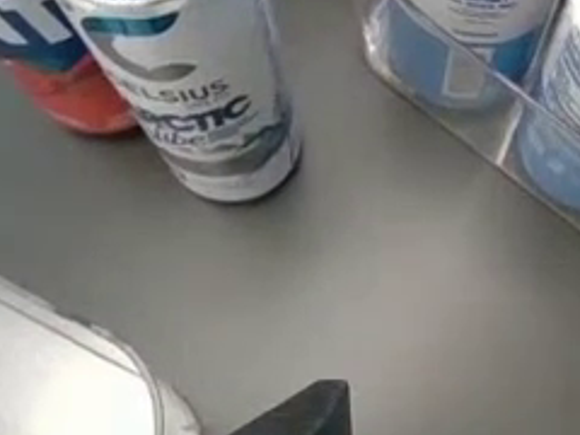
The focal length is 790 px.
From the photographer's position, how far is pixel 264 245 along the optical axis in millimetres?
346

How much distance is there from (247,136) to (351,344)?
0.097 meters

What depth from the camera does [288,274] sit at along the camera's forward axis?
34.1 cm

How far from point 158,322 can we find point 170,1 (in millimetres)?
163

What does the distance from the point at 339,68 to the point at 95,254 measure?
13.4cm

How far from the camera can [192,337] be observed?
0.338 meters

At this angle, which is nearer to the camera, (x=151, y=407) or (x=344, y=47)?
(x=151, y=407)

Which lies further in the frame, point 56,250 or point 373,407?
point 56,250

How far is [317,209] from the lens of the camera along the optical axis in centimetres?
34.9

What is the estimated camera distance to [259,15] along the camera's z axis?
24.5 cm

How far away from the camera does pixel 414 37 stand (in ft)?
0.974

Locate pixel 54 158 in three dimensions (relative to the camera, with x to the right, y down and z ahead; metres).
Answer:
(-0.098, -0.024, 0.370)

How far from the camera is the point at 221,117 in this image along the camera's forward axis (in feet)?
0.898

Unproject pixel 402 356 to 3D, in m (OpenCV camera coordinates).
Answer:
(0.047, 0.058, 0.324)

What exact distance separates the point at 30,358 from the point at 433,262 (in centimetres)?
16.8

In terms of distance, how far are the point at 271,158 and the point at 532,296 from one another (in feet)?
0.406

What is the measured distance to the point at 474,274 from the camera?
0.332m

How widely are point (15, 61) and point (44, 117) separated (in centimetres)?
6.9

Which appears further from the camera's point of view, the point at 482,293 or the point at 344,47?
the point at 344,47

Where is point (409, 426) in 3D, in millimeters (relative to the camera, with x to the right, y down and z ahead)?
(49, 86, 315)

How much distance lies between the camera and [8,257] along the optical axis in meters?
0.358
